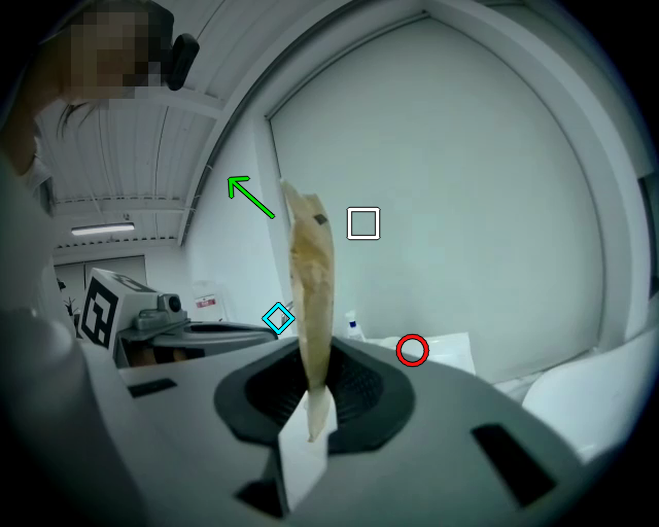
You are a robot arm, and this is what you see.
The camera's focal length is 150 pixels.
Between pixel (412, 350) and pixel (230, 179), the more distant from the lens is pixel (230, 179).
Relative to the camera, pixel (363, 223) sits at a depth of 65.4 centimetres.
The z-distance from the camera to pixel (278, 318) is 82.0 centimetres.
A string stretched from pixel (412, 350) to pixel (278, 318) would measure 67.8 centimetres.
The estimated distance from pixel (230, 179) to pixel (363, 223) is 115.9 centimetres.
